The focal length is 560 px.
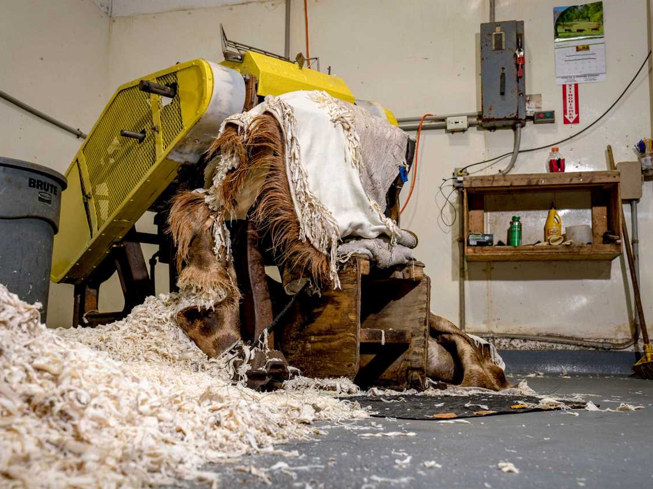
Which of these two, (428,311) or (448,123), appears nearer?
(428,311)

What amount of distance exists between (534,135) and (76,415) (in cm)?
343

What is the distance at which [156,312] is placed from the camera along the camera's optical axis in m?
2.00

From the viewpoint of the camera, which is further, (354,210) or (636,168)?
(636,168)

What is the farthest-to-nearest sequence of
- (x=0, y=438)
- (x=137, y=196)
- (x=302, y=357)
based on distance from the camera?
1. (x=137, y=196)
2. (x=302, y=357)
3. (x=0, y=438)

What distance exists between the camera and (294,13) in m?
4.10

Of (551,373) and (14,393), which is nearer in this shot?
(14,393)

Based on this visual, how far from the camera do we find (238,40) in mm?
4181

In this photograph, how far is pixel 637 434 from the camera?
4.48ft

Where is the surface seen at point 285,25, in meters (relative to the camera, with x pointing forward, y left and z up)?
(4.09, 0.30, 1.60)

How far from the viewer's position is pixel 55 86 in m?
3.73

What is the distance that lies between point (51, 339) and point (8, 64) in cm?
286

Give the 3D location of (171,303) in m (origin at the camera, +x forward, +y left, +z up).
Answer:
(2.03, 0.56, -0.22)

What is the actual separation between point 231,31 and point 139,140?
2.16 meters

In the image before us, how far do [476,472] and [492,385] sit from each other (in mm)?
1400

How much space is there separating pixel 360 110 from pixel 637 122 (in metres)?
2.30

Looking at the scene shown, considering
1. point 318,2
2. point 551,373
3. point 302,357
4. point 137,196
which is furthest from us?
point 318,2

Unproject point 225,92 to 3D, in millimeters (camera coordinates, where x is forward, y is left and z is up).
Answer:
(2107, 380, 572)

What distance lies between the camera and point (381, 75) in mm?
3918

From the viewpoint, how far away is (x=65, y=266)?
275 centimetres

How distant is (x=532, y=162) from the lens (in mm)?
3670

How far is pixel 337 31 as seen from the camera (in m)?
4.01

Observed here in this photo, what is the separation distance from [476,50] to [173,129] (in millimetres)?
2449
